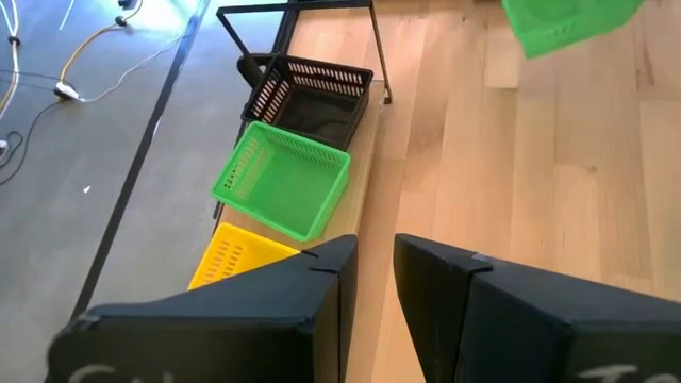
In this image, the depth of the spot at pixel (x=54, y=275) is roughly one hundred fifty-four centimetres.
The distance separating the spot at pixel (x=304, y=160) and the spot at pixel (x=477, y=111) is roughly twenty-six centimetres.
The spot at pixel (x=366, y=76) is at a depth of forty-six centimetres.
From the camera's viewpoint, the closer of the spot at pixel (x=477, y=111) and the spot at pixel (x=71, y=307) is the spot at pixel (x=477, y=111).
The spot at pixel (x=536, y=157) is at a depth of forty-five centimetres.
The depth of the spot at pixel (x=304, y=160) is forty-nine centimetres.
